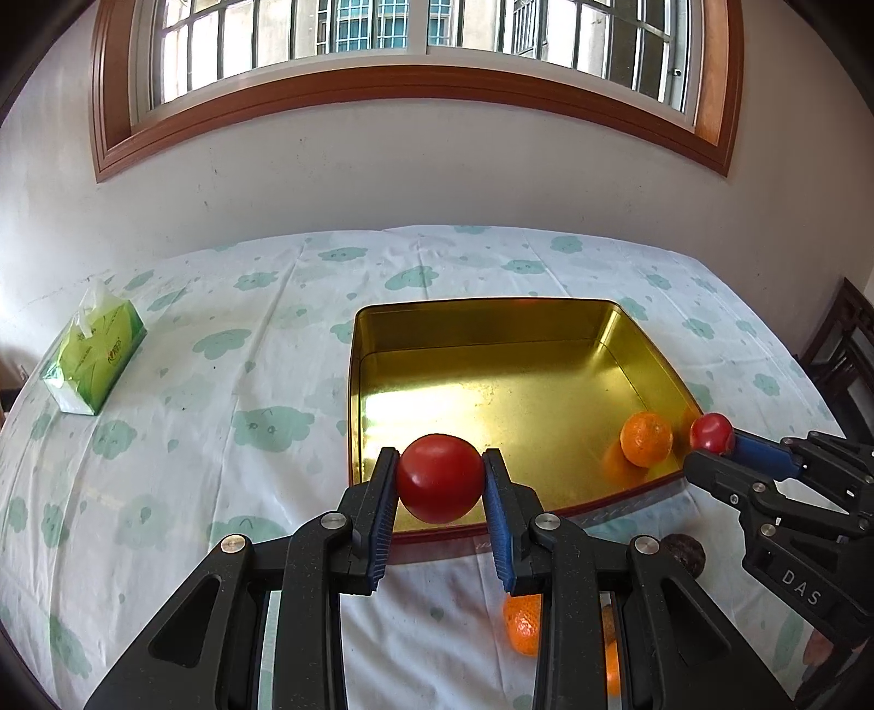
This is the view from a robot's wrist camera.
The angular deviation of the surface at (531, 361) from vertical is 88°.
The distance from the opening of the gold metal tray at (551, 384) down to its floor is 5 cm.
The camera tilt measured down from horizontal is 42°.
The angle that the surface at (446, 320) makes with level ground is 89°.
